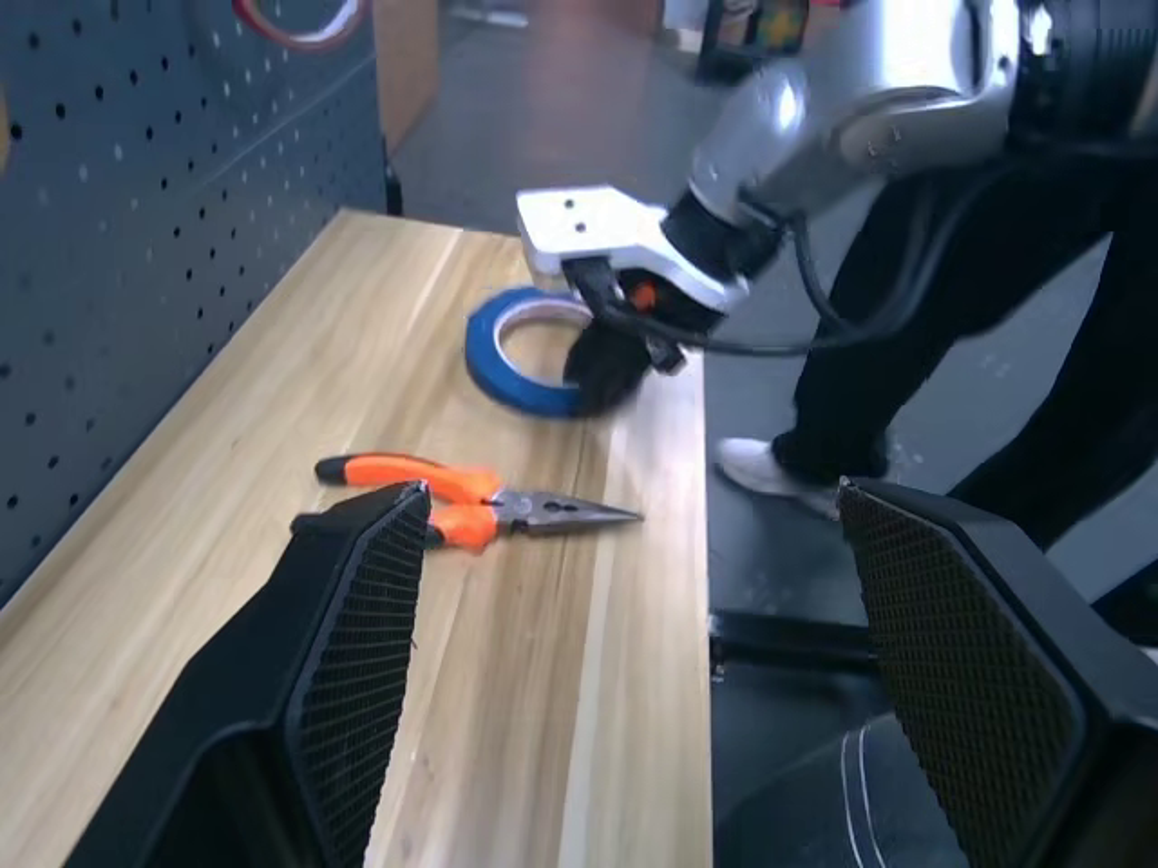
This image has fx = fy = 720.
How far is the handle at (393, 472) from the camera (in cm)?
36.0
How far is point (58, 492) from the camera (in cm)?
30.2
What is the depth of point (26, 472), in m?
0.283
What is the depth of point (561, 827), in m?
0.252
